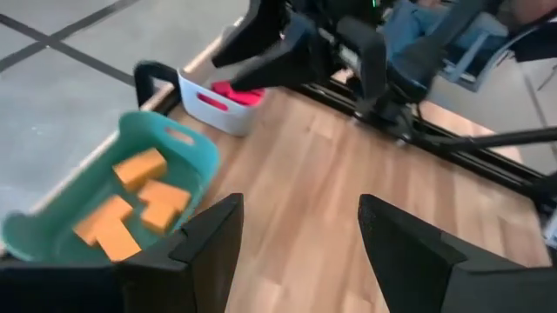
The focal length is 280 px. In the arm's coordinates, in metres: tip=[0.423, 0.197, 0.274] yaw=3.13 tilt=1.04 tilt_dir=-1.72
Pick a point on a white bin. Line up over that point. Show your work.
White bin: pixel (213, 106)
Where the gripper would land: below the picture
Offset right in the picture ~ -0.069 m
Offset up in the picture ~ 0.293 m
Picture right, in the arm's axes = (cos(yaw), sin(yaw)) = (cos(3.13), sin(3.13)) = (-1.000, 0.012)
Picture up, in the arm's axes = (-sin(yaw), cos(yaw)) = (-0.012, -1.000)
Move = offset right * picture right + offset up * picture up = -0.069 * (-1.000, 0.012) + 0.293 * (-0.012, -1.000) = (0.065, -0.294) m
New position = tip + move = (0.423, 0.197) + (0.065, -0.294) = (0.488, -0.097) m
Length of the move = sqrt(0.065**2 + (-0.294)**2) = 0.301 m
Lined up to begin with (within 0.02 m)? 0.301 >= 0.02, so no
